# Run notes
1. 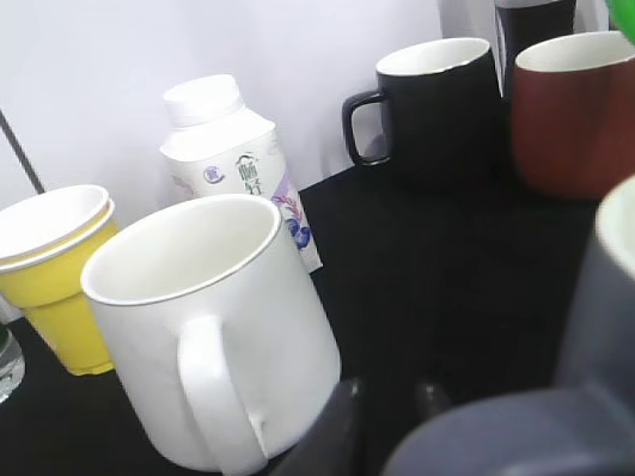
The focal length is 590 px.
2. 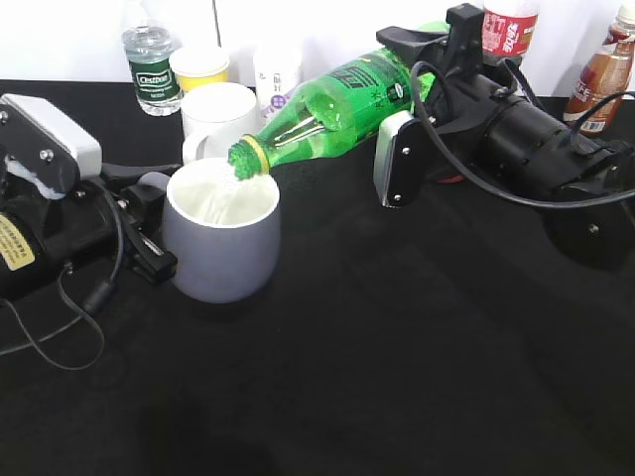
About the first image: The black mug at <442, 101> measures 0.11 m across.
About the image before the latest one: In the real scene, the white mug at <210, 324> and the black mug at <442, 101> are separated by 0.25 m, point to point.
